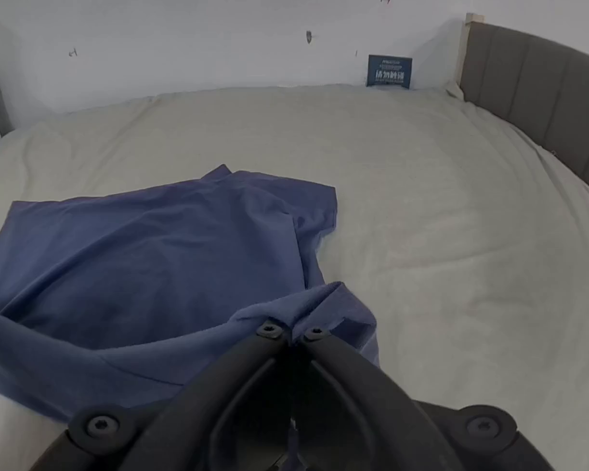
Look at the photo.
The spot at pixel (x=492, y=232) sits three hundred thirty-two millimetres from the camera.
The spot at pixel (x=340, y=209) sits three hundred eighty-two millimetres from the camera.
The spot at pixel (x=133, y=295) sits two hundred eighty-four millimetres from the camera.
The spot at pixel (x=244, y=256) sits three hundred nine millimetres from the camera.
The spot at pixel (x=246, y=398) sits sixty-nine millimetres from the camera.
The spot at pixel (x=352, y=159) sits four hundred seventy-four millimetres from the camera.
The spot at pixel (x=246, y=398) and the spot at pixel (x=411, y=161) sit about four hundred eighty-nine millimetres from each other.
